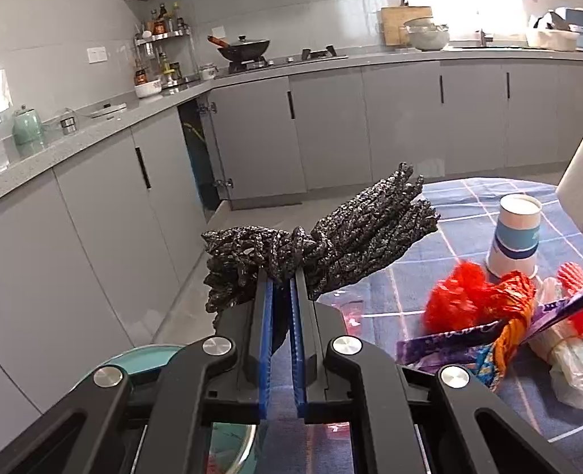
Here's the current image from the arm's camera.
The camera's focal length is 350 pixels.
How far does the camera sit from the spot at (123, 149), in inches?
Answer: Maybe 39.2 in.
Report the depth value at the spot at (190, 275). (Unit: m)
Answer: The camera is 1.474 m from the spot at (190, 275).
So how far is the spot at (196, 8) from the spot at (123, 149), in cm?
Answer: ~164.8 cm
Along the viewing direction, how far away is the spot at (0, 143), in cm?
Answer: Estimated at 98.3 cm.
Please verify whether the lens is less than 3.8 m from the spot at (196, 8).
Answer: Yes.
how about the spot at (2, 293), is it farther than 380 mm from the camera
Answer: Yes.
